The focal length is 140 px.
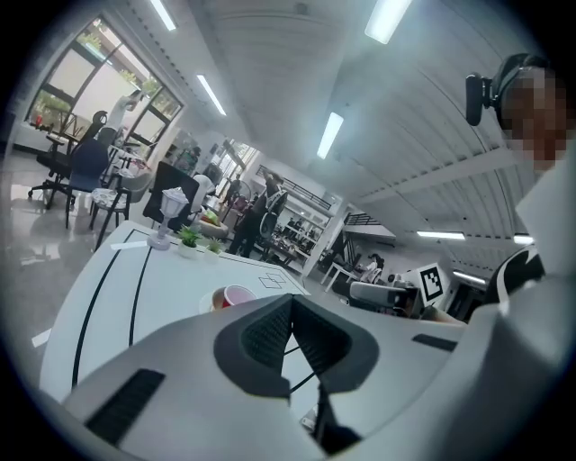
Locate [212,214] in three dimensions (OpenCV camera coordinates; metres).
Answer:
(-1.590, -0.320, 2.575)

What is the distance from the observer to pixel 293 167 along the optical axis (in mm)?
4232

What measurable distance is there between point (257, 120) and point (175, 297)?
148.73 inches

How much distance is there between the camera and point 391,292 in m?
0.178

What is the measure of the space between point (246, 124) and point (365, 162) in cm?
304.3

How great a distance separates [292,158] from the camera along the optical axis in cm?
372.7

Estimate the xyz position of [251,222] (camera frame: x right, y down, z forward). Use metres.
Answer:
(-0.637, -0.123, 2.200)

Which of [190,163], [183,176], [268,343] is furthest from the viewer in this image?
[190,163]

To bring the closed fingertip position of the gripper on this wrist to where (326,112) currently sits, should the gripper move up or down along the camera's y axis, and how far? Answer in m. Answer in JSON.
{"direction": "up", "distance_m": 1.925}

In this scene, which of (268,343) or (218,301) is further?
(218,301)

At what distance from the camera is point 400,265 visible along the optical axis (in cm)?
410.3

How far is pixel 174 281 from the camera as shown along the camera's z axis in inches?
10.30

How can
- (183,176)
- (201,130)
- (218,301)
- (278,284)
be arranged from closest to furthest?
(218,301) → (278,284) → (183,176) → (201,130)

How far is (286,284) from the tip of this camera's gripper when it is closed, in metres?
0.569

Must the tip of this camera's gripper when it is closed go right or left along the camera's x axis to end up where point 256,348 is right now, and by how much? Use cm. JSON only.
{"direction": "left", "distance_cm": 2.8}

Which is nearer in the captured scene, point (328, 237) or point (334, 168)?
point (334, 168)

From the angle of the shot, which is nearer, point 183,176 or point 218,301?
point 218,301

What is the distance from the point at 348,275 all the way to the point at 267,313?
12.892 feet

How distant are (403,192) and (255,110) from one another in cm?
352.3

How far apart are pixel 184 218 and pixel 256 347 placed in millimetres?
1564

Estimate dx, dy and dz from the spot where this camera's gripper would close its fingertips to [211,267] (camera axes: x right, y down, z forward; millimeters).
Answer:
(-275, 74, 304)

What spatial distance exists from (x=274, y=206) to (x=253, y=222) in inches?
17.61

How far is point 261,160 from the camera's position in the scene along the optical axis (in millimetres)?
5285

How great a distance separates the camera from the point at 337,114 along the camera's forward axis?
4.378ft

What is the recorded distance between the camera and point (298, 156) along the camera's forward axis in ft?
11.364

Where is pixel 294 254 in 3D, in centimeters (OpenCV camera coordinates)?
(8.2, 42.3, 235.7)

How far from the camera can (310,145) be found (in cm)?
280.2
